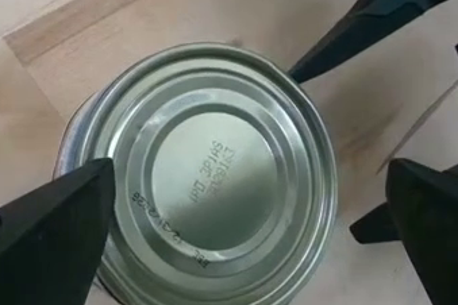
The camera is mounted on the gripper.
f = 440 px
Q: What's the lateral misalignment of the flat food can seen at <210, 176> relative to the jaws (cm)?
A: 1.1 left
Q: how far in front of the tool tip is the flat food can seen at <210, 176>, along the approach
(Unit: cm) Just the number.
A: 1.1
